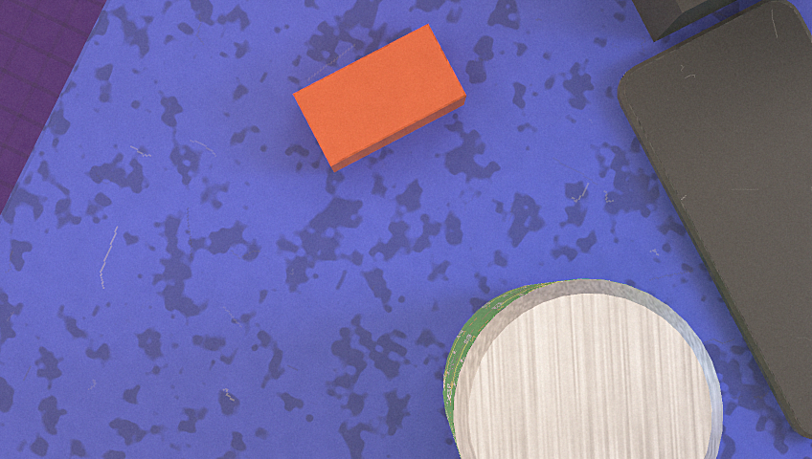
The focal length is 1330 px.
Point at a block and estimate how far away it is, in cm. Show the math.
Pixel: (380, 98)
Endpoints: (313, 133), (448, 62)
Apparent size = √((448 − 313)² + (133 − 62)²) = 153 px
Real size ≈ 5.2 cm
Distance from the camera = focal length × real size ÷ apparent size = 1330 × 5.2 ÷ 153 = 45.2 cm
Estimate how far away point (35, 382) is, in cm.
47.0
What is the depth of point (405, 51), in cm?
45.3
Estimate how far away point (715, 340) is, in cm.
47.1
